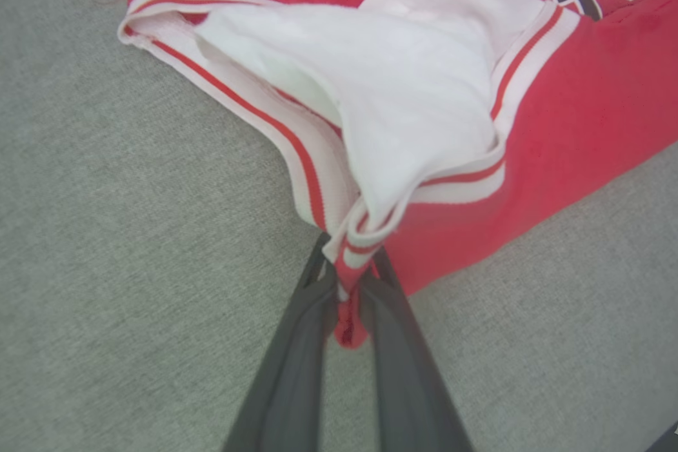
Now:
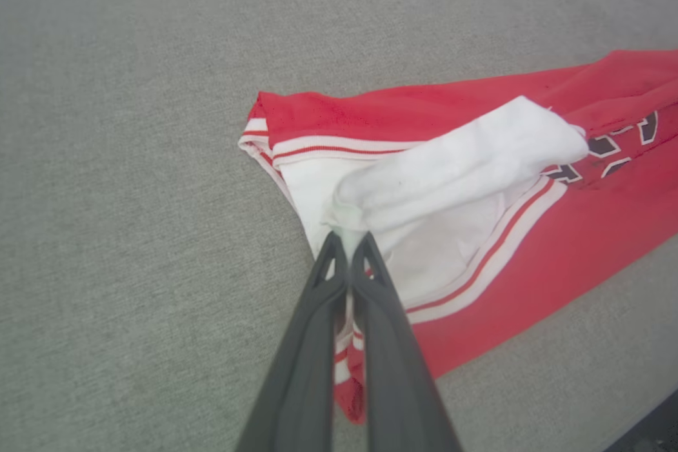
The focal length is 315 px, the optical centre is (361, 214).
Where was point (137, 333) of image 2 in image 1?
[145, 440]
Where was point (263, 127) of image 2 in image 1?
moved
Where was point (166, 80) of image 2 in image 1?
[74, 61]
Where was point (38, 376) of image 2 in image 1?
out of view
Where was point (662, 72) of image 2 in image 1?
out of view
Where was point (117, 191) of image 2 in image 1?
[55, 255]
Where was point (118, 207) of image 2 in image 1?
[65, 279]
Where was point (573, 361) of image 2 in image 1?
[663, 356]
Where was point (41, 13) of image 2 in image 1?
out of view
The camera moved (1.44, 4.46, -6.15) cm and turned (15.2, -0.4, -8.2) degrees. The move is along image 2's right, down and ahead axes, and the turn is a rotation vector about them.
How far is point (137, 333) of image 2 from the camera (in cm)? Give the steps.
Same point in image 1: (145, 440)
Lens distortion: too large to triangulate
Estimated depth ≈ 15.5 cm
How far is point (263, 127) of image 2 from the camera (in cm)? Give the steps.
Same point in image 1: it moved, so can't triangulate
Estimated depth ≈ 20.1 cm
